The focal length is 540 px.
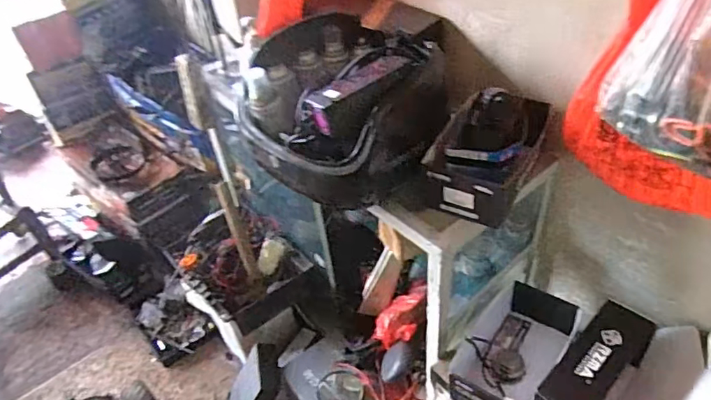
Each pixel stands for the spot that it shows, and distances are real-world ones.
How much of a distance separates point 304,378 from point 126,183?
77.4cm

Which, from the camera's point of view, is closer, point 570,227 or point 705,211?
point 705,211

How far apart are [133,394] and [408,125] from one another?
39.14 inches

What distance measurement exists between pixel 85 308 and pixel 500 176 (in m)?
1.504

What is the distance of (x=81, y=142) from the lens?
6.069 feet

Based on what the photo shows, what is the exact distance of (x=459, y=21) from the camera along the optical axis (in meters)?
1.048

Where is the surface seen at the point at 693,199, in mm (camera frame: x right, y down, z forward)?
(475, -1, 714)

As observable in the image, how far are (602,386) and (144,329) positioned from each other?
1378mm

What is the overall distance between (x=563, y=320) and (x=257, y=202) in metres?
0.898

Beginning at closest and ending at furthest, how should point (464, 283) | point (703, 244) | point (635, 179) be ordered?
point (635, 179), point (703, 244), point (464, 283)

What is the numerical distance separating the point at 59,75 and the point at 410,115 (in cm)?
135.4

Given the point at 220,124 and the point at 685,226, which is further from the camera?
the point at 220,124

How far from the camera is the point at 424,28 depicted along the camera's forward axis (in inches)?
42.59

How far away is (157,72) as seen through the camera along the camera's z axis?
1.647m

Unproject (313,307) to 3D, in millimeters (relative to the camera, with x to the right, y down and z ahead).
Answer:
(-118, 309, 1555)

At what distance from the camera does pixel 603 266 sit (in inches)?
43.27

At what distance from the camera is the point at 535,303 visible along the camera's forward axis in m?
1.119

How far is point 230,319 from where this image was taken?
4.483 ft

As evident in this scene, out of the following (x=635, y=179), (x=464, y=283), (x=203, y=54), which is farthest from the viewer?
(x=203, y=54)

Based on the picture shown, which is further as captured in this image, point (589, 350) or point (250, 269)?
point (250, 269)

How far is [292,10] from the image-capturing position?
116.3 centimetres

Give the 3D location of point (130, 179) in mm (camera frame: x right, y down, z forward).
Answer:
(-638, -59, 1617)

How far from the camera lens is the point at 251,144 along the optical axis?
0.996 meters
